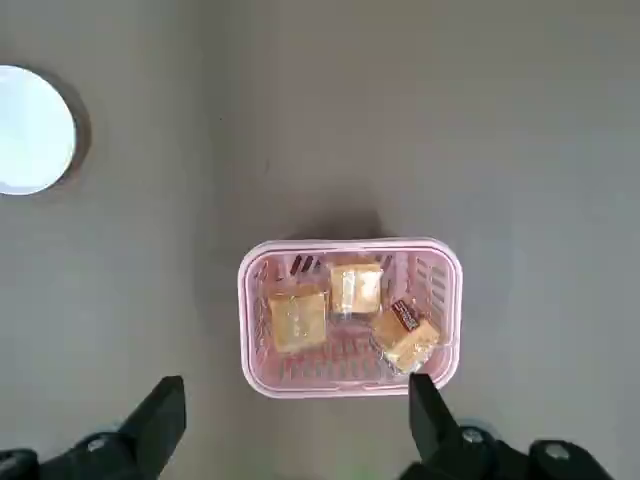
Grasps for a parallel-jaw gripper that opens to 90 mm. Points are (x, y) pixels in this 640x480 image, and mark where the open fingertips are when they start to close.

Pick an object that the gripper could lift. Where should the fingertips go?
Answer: [[374, 259], [401, 222]]

